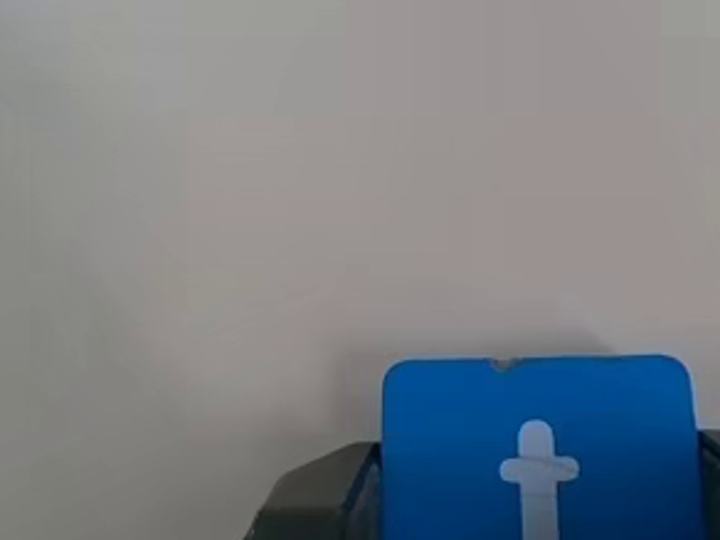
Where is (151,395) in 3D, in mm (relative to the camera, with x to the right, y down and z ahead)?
(-23, 14, 113)

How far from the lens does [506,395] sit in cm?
9.6

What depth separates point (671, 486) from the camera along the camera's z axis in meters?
0.09

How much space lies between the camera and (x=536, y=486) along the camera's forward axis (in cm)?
9.1

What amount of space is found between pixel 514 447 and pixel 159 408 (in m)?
0.04

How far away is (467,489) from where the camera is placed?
9.2 cm

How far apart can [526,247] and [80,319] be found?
53 mm

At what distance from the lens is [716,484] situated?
0.09 metres

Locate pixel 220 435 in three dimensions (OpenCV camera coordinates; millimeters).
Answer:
(-16, 19, 111)

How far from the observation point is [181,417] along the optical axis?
4.41 inches

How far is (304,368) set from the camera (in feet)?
0.38

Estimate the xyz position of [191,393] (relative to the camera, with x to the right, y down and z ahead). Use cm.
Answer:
(-1.9, 1.4, 11.3)

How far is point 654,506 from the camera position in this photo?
0.291 ft

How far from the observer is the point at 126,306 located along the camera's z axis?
11.9cm
